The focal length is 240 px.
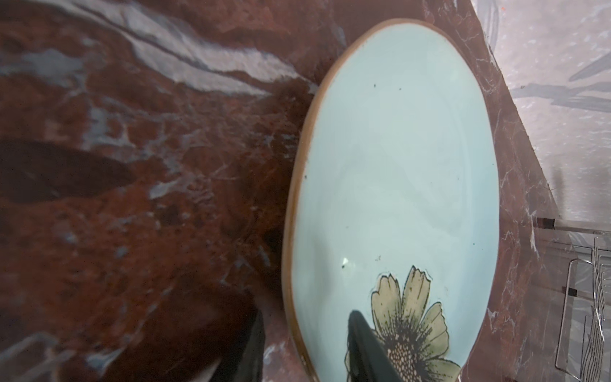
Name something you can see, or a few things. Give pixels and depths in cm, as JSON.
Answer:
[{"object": "green plate", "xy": [396, 166], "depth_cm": 13.7}]

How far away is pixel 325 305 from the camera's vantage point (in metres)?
0.105

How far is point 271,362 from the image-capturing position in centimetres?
10.5

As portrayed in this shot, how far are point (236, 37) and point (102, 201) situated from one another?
2.69 inches

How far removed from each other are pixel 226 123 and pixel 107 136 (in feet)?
0.114

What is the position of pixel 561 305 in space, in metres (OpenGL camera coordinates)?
(0.513, -0.215, -0.482)

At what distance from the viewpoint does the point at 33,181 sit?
0.063 metres

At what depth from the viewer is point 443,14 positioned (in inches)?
7.02

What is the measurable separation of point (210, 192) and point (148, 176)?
1.9 centimetres

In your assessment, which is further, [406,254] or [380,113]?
[406,254]

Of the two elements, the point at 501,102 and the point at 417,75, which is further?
the point at 501,102

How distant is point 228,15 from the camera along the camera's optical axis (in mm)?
89

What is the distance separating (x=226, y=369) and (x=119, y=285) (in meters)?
0.039

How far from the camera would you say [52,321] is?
2.61 inches

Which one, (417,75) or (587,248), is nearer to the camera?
(417,75)

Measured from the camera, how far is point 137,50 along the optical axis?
74mm

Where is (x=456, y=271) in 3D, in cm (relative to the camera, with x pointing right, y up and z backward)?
(11.5, -5.7, -18.4)

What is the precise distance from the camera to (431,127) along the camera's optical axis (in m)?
0.150
